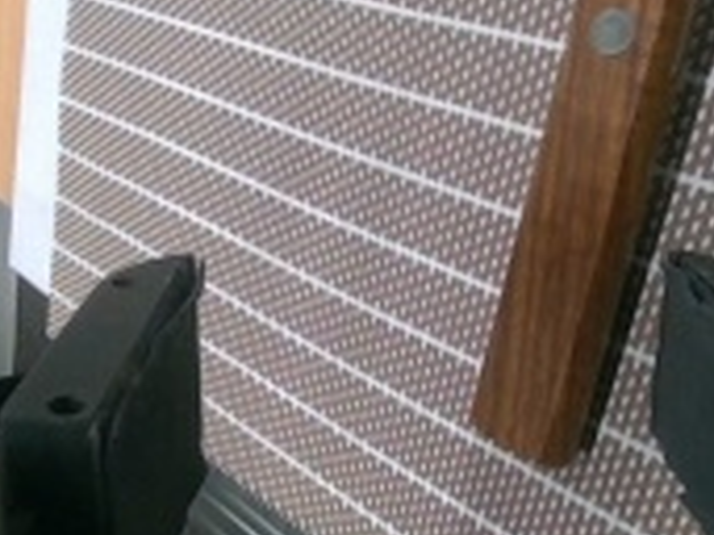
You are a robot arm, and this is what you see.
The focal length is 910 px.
The surface at x=235, y=68: how much farther than the fork seen at x=611, y=102?
A. 3 cm
B. 7 cm
C. 14 cm
B
How far does the camera sit from the surface at x=711, y=349?
A. 18 cm
B. 9 cm
C. 4 cm
B
How far off is the surface at x=695, y=461 from whoever took this picture?
A. 18 cm
B. 5 cm
C. 2 cm
D. 9 cm
D
Could you tell me how far apart the fork seen at x=611, y=102 and the surface at x=711, y=349 really are?
A. 2 cm
B. 4 cm
C. 1 cm
B
Need depth of the surface at x=68, y=22 from the camera.
A. 22 cm
B. 12 cm
A
